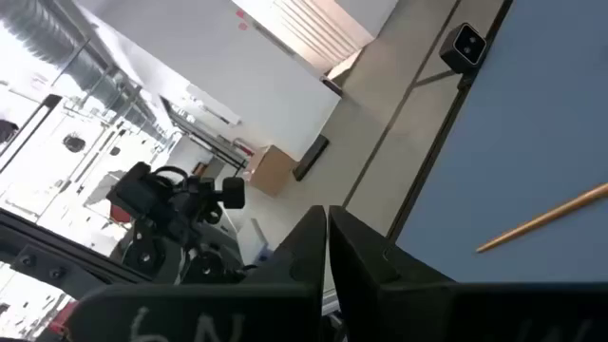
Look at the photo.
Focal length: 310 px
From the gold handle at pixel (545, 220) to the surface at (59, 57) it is 3.42 m.
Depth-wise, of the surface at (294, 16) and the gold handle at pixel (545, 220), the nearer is the gold handle at pixel (545, 220).
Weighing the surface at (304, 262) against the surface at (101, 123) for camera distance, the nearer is the surface at (304, 262).
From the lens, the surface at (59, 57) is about 2.61 m away.
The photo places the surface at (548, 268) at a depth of 0.21 m.
